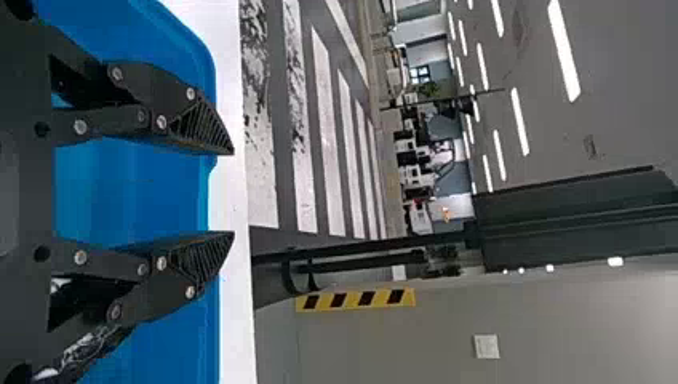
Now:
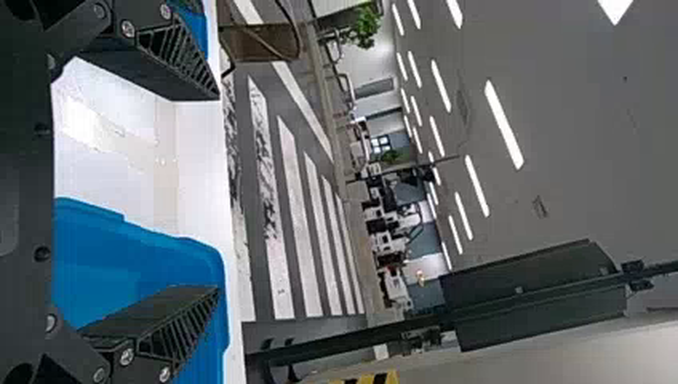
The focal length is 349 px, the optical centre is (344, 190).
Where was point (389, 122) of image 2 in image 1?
[431, 51]
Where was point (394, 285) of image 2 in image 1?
[418, 218]
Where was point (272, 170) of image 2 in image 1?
[303, 83]
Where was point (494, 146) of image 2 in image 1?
[548, 77]
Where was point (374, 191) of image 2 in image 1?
[408, 122]
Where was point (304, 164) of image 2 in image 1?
[337, 83]
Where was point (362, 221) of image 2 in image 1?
[392, 151]
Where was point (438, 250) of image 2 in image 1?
[468, 190]
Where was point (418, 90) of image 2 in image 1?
[467, 13]
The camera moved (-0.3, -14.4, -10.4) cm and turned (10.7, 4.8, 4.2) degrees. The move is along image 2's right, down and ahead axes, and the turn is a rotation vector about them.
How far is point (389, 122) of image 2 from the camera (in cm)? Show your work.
In image 1: (431, 51)
Lens distortion: small
Without the rotation = (431, 51) rotated by (-10.7, -4.8, -4.2) degrees = (389, 119)
Parallax in y = 119 - 122 = -3 px, too small to triangulate
Estimated depth ≈ 723.8 cm
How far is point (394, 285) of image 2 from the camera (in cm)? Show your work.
In image 1: (418, 218)
Lens distortion: small
Without the rotation = (418, 218) rotated by (-10.7, -4.8, -4.2) degrees = (394, 280)
Parallax in y = 280 - 285 = -5 px, too small to triangulate
Estimated depth ≈ 823.7 cm
